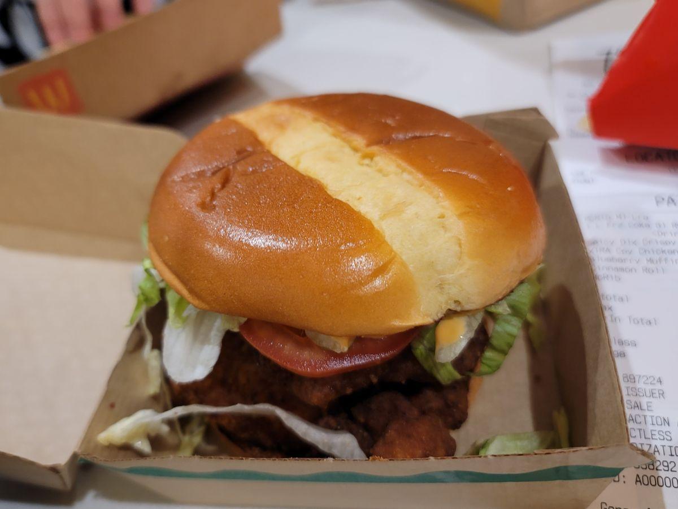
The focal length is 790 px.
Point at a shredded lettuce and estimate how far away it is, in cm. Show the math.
Location: (295, 423)
Endpoints: (104, 430), (356, 440)
Span in pixels = sqrt((356 - 104)**2 + (440 - 430)**2) = 252 px
True span ~ 7.3 cm
Distance from the camera = focal length * true span / span in pixels = 790 * 7.3 / 252 = 22.9 cm
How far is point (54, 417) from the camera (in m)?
0.272
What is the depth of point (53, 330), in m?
0.304
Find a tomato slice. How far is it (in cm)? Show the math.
Location: (316, 356)
Endpoints: (240, 332), (399, 353)
Span in pixels = sqrt((399 - 240)**2 + (353 - 332)**2) = 160 px
True span ~ 4.5 cm
Distance from the camera = focal length * true span / span in pixels = 790 * 4.5 / 160 = 22.2 cm
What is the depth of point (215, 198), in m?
0.225
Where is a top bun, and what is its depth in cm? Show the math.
Location: (343, 216)
Endpoints: (151, 216), (539, 216)
Span in pixels = 539 - 151 = 388 px
True span ~ 10.6 cm
Distance from the camera = focal length * true span / span in pixels = 790 * 10.6 / 388 = 21.6 cm
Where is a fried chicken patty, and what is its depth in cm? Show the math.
Location: (338, 401)
Endpoints: (175, 399), (468, 404)
Span in pixels = sqrt((468 - 175)**2 + (404 - 399)**2) = 293 px
True span ~ 8.6 cm
Distance from the camera = focal length * true span / span in pixels = 790 * 8.6 / 293 = 23.2 cm
